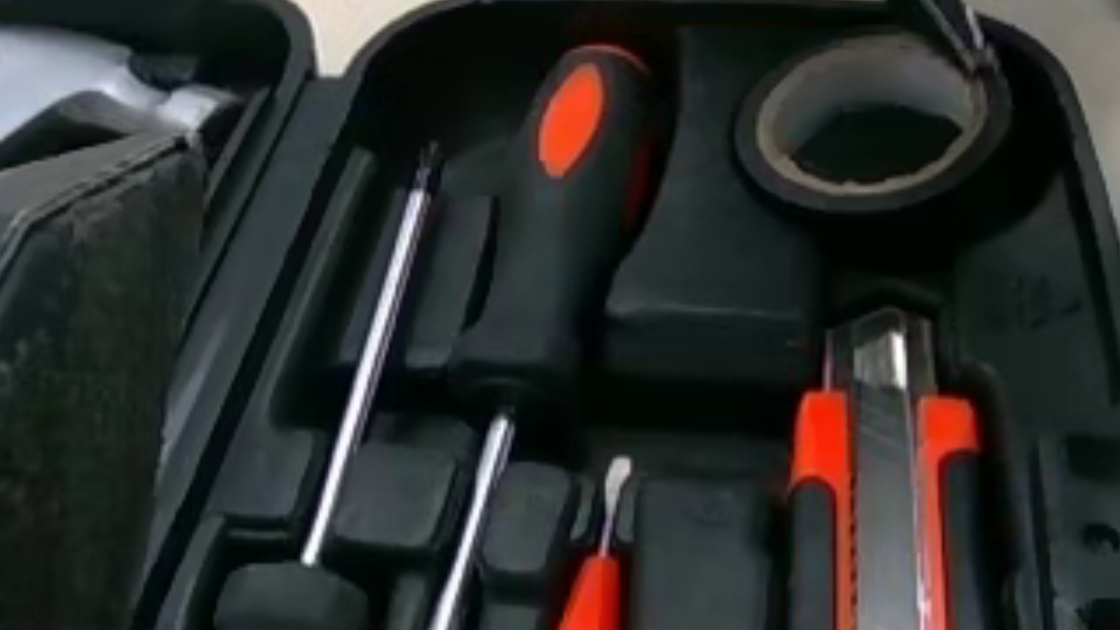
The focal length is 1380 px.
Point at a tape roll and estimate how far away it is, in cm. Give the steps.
Position in the image: (778, 152)
Edge pixels: (740, 124), (1009, 124)
Size in pixels = 1009 - 740 = 269 px
Real size ≈ 4.9 cm
Distance from the camera = focal length · real size / size in pixels = 1380 · 4.9 / 269 = 25.1 cm
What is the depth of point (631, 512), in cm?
21.3
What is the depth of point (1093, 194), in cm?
23.4
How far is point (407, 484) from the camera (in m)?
0.215
